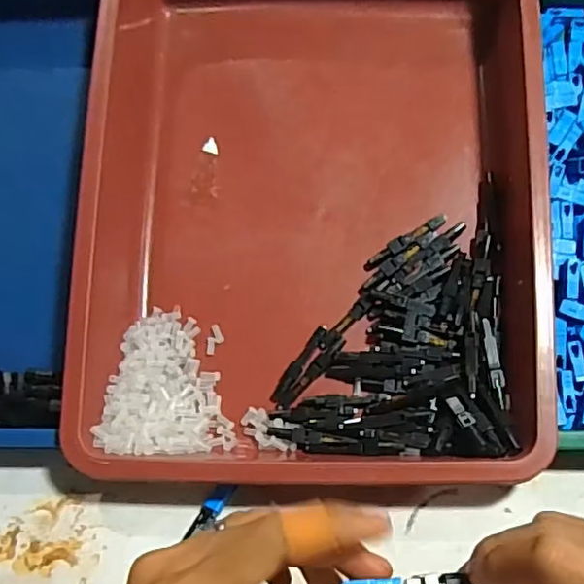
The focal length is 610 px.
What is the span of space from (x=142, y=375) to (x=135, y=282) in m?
0.06

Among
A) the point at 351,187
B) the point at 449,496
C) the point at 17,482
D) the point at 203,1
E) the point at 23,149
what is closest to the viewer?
the point at 449,496

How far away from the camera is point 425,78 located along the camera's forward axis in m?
0.44

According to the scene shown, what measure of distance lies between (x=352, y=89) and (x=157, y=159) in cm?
13.9

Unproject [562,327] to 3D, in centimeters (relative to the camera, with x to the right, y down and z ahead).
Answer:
(16.1, 2.2, 35.0)

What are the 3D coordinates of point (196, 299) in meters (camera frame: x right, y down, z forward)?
(-0.059, 0.008, 0.401)

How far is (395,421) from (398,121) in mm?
206

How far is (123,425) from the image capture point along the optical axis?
34.6 cm

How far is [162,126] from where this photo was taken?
0.44 m

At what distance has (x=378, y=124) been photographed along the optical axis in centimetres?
43.2

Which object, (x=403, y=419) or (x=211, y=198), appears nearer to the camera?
(x=403, y=419)

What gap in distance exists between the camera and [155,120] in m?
0.44

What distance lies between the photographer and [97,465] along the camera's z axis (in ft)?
1.06

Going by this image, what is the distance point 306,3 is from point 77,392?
30.8 cm

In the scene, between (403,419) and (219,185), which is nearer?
(403,419)

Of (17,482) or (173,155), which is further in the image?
(173,155)

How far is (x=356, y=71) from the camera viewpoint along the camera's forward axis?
17.57 inches

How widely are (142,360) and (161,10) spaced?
0.810 feet

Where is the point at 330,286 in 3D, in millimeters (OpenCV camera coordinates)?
(26, -2, 397)

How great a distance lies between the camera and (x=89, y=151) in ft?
1.27

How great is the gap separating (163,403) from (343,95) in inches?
9.46

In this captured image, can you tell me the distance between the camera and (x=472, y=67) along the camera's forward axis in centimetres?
43.4

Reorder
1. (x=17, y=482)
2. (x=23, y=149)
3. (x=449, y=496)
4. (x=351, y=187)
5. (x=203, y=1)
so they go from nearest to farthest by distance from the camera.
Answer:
(x=449, y=496)
(x=17, y=482)
(x=351, y=187)
(x=203, y=1)
(x=23, y=149)
